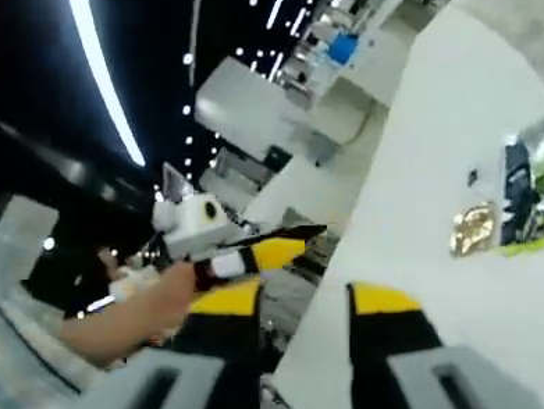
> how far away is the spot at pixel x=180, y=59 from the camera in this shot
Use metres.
3.716
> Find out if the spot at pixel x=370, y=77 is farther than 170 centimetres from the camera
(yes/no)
yes
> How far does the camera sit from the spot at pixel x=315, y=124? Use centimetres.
372.5
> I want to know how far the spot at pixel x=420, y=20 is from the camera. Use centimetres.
221.3
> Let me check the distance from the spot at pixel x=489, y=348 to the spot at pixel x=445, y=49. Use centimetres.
69.3
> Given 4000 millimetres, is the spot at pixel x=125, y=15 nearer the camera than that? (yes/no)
yes
